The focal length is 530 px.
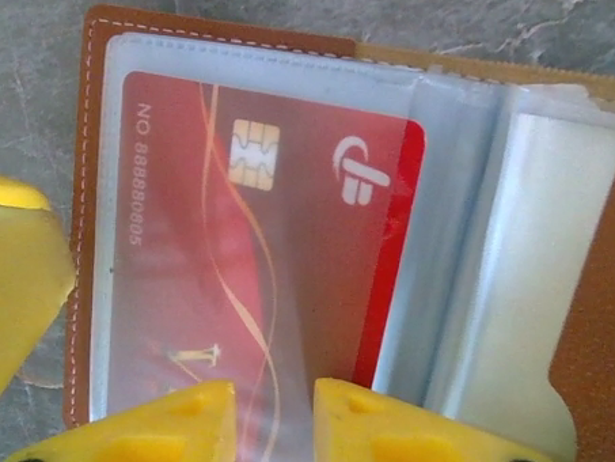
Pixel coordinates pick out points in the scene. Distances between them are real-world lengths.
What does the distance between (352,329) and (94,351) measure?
59 mm

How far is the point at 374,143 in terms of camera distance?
7.9cm

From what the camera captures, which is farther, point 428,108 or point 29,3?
point 29,3

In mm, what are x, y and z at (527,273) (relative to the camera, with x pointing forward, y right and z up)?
(78, 31, -6)

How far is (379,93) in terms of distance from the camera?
0.253 feet

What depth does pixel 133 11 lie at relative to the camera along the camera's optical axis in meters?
0.11

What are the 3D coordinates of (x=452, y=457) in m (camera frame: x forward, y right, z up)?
(0.071, 0.019, -0.029)

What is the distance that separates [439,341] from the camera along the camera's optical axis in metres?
0.09

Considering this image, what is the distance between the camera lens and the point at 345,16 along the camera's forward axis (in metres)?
0.09

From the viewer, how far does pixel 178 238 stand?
0.313ft

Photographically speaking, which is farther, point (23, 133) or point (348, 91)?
point (23, 133)

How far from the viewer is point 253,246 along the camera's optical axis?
0.09 m

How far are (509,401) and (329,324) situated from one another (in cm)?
2.9

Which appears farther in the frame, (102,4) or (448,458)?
(102,4)

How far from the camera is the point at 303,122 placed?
82 mm

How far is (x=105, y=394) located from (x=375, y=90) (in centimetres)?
8.5

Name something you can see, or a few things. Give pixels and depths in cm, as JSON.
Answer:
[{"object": "credit card", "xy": [255, 277], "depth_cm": 9.1}]
